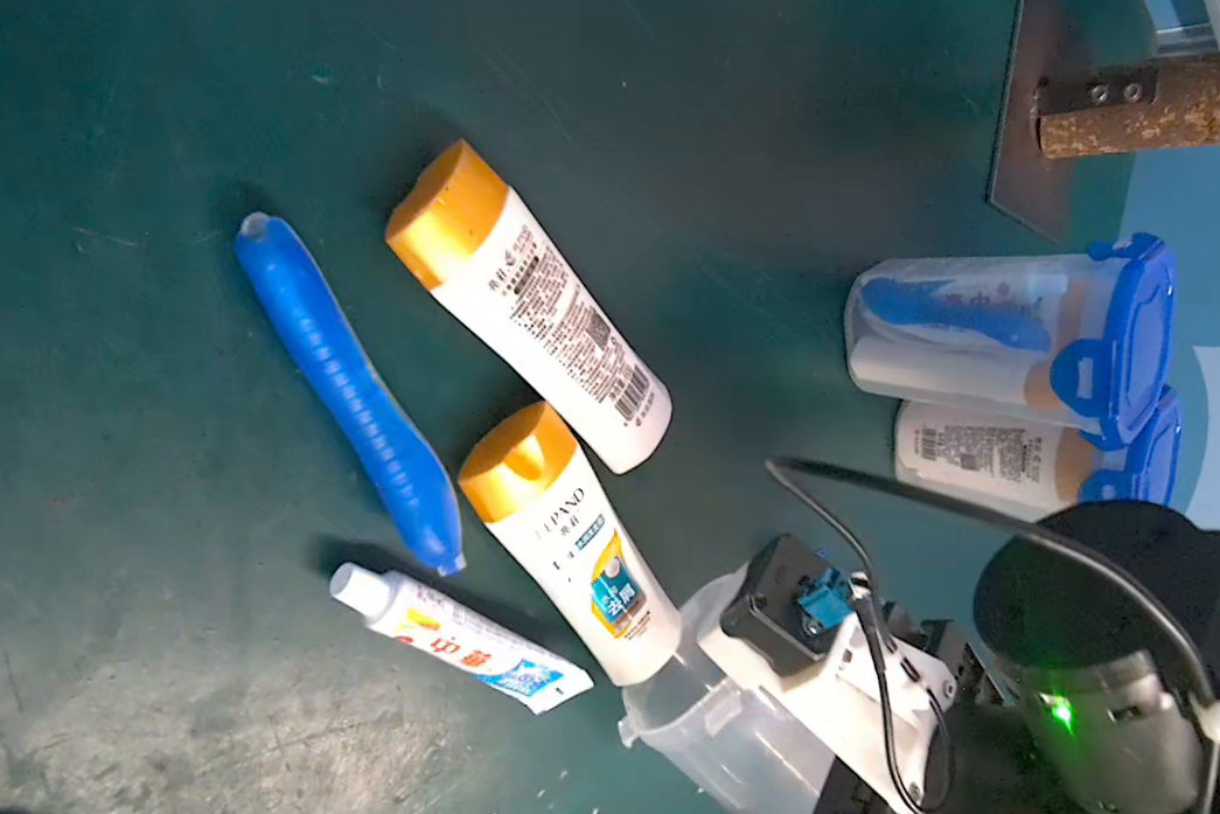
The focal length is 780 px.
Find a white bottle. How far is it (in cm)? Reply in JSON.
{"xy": [468, 236], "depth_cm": 23.1}
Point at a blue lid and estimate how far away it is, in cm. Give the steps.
Location: (1107, 371)
Endpoints: (1092, 419), (1153, 236)
Span in the image = √((1153 - 1092)² + (419 - 236)²) = 193 px
Real span ≈ 8.0 cm
Distance = focal length · real span / span in the image = 780 · 8.0 / 193 = 32.3 cm
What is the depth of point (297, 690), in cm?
24.4
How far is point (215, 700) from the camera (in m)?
0.23
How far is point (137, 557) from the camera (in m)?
0.21
